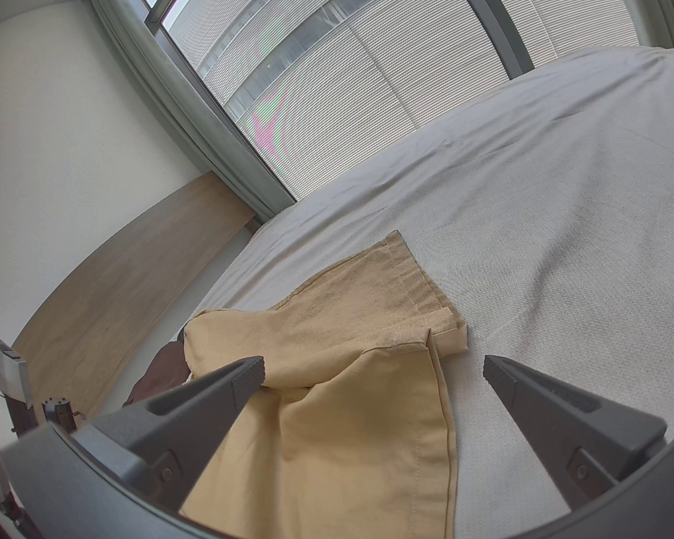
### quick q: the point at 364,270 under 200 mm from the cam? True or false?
false

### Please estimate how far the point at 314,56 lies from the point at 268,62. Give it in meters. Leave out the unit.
0.258

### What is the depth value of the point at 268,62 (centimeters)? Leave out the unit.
92.2

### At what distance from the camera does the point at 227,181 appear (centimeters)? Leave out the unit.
128.6

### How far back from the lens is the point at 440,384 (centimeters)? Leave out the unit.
13.0

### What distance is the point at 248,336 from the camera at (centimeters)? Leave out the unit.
30.0

